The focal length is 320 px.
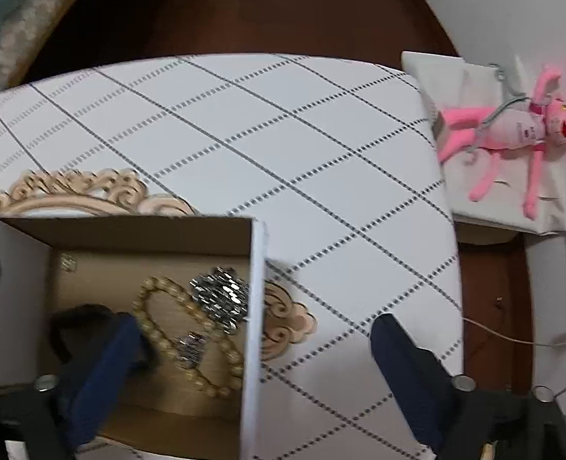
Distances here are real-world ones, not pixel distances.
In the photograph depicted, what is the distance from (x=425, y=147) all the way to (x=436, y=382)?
230mm

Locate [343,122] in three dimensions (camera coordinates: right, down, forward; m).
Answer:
(0.053, -0.090, 0.256)

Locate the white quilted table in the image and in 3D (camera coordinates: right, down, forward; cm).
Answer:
(308, 168), at (2.0, -4.7, 24.1)

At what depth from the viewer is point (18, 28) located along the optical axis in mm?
325

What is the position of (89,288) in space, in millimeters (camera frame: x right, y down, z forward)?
(-141, 43, 200)

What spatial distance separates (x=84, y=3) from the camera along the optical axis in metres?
0.972

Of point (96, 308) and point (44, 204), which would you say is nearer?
point (96, 308)

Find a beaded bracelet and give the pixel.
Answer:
(174, 333)

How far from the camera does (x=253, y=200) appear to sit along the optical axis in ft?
0.755

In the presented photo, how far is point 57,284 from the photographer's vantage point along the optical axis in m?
0.198

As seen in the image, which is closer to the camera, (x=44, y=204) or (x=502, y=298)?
(x=44, y=204)

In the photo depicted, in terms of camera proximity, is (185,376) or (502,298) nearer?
(185,376)

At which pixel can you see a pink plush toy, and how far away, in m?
[509, 132], 0.510 m

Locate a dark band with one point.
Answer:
(79,318)

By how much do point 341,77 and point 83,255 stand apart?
0.897ft

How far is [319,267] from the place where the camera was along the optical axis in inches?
8.56

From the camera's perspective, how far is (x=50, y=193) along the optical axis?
22.3cm

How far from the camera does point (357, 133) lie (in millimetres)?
253

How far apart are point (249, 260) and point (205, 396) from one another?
97 mm

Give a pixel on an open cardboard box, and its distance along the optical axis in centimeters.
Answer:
[14,271], 16.1 centimeters

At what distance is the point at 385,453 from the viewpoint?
0.177 metres

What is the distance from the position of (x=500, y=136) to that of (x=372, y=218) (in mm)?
523
